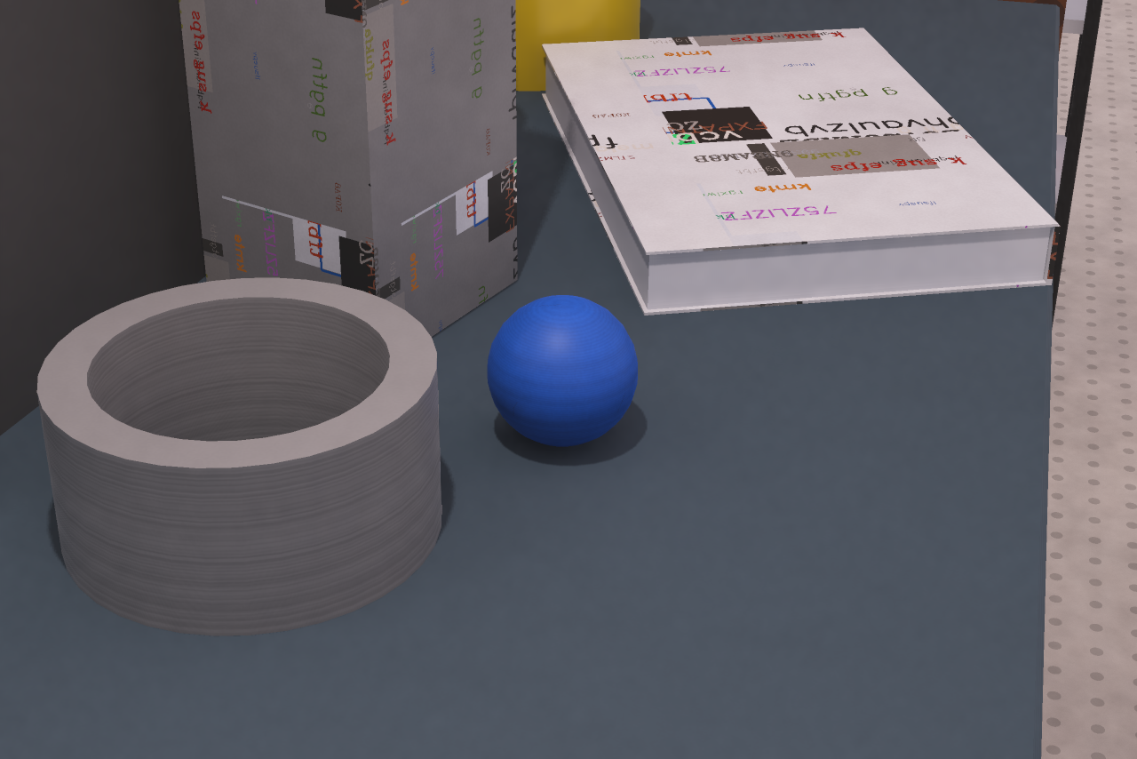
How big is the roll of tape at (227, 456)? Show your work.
Real span ≈ 9.6 cm
Endpoints: (48, 462), (439, 450)
Span in the image = √((439 - 48)² + (462 - 450)²) = 391 px
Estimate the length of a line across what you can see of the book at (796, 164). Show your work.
Real span ≈ 14.8 cm
Endpoints: (581, 180), (985, 151)
Span in the image = √((985 - 581)² + (180 - 151)²) = 405 px
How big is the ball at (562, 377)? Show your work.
Real span ≈ 4.2 cm
Endpoints: (562, 295), (562, 446)
Span in the image = 446 - 295 = 151 px
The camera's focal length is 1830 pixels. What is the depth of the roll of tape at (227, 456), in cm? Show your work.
Distance = focal length · real span / span in the image = 1830 · 9.6 / 391 = 44.9 cm
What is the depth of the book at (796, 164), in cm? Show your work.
Distance = focal length · real span / span in the image = 1830 · 14.8 / 405 = 66.9 cm
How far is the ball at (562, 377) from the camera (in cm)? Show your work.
Distance = focal length · real span / span in the image = 1830 · 4.2 / 151 = 50.9 cm
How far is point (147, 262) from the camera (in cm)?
58.2
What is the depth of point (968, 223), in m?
0.605
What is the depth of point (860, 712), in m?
0.421
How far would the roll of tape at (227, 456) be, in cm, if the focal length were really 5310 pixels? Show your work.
Distance = focal length · real span / span in the image = 5310 · 9.6 / 391 = 130.4 cm
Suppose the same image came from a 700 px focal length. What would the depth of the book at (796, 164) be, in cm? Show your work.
Distance = focal length · real span / span in the image = 700 · 14.8 / 405 = 25.6 cm
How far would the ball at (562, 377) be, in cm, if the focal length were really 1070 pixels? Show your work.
Distance = focal length · real span / span in the image = 1070 · 4.2 / 151 = 29.8 cm
